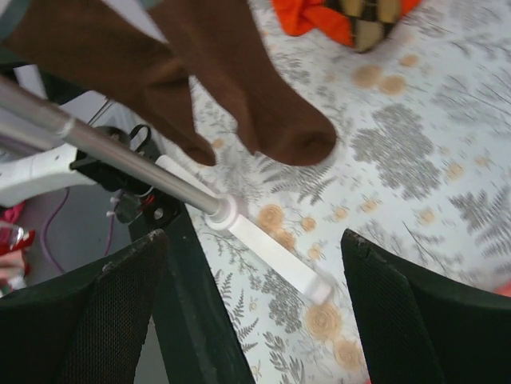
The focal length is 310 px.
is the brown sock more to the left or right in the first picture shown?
left
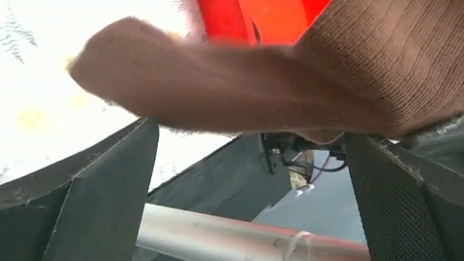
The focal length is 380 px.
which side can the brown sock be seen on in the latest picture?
right
